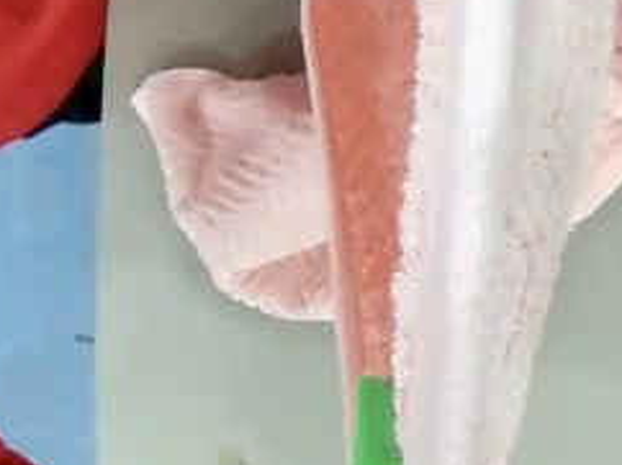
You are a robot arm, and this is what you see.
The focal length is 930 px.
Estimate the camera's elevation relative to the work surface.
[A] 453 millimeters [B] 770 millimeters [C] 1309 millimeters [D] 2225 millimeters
A
